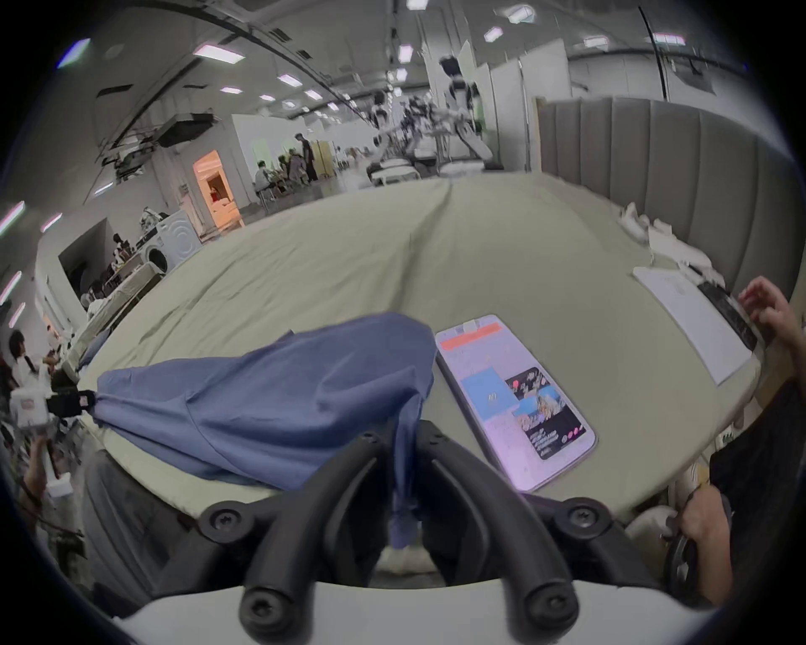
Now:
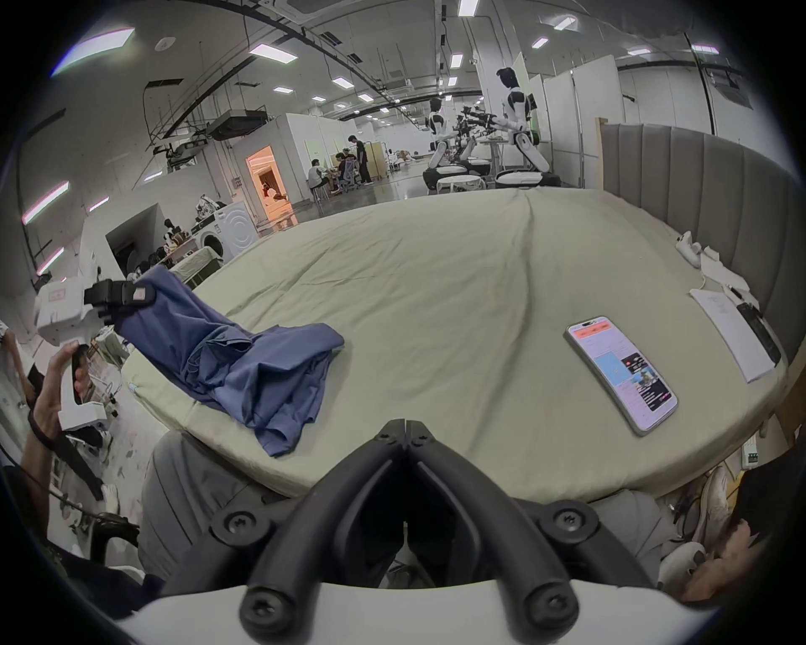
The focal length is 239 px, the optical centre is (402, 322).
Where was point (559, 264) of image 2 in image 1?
[456, 252]
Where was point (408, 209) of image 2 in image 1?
[325, 208]
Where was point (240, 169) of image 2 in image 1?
[187, 175]
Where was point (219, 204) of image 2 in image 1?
[162, 215]
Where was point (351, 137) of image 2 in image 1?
[298, 136]
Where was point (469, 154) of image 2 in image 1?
[414, 147]
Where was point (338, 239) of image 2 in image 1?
[250, 248]
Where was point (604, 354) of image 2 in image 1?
[479, 372]
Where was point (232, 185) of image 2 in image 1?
[179, 193]
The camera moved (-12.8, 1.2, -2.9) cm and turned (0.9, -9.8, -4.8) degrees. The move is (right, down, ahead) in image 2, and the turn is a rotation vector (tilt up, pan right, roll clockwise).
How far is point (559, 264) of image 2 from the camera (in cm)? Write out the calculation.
In image 1: (456, 252)
Lens distortion: too large to triangulate
Depth ≈ 34.8 cm
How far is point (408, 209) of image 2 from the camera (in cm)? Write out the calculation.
In image 1: (325, 208)
Lens distortion: too large to triangulate
Depth ≈ 83.8 cm
